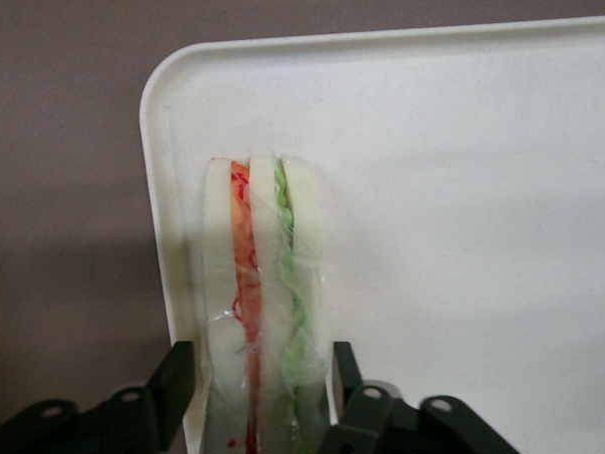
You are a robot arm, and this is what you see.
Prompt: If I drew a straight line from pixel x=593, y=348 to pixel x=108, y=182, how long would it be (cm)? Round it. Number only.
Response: 28

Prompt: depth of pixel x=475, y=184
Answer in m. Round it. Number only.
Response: 0.20

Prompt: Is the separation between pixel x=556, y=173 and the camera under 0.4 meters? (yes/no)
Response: Yes.

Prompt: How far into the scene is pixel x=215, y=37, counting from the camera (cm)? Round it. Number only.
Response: 19

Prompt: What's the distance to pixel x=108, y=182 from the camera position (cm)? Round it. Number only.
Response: 20

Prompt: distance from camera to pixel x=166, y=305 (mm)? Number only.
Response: 199

